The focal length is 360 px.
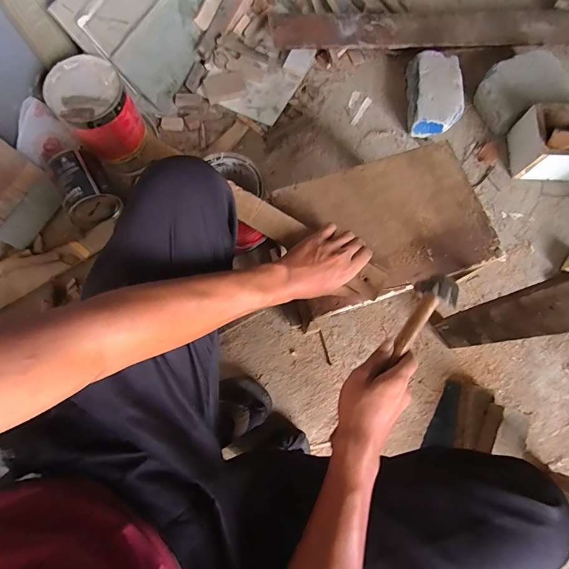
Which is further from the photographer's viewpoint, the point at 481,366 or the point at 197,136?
the point at 197,136

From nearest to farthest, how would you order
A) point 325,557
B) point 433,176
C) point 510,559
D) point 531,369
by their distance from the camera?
1. point 325,557
2. point 510,559
3. point 433,176
4. point 531,369

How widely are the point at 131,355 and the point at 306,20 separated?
94.8 cm

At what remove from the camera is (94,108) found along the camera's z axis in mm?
709

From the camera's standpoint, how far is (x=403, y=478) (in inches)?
17.57

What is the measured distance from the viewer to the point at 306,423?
70.2cm

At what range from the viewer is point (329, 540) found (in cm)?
33.6

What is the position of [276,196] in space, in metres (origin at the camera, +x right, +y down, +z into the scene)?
(-0.013, -0.146, 0.591)

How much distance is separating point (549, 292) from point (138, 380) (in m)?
0.47

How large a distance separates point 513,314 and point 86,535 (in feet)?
1.76

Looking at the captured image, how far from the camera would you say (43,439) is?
39.2 cm

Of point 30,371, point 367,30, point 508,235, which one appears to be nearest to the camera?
point 30,371

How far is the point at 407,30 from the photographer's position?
0.90 meters

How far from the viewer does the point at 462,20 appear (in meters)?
0.92

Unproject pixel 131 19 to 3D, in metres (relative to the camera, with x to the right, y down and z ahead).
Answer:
(-0.339, -0.589, 0.796)

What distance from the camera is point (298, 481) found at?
0.43 metres

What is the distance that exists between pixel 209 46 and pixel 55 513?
966mm

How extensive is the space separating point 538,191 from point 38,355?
99.5 cm

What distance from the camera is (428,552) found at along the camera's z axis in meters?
0.37

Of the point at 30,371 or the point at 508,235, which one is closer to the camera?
the point at 30,371

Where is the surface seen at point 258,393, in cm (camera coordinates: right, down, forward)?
(-5.1, 21.5, 70.1)

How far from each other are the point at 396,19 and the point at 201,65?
51.4cm

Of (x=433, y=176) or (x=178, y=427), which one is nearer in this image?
(x=178, y=427)
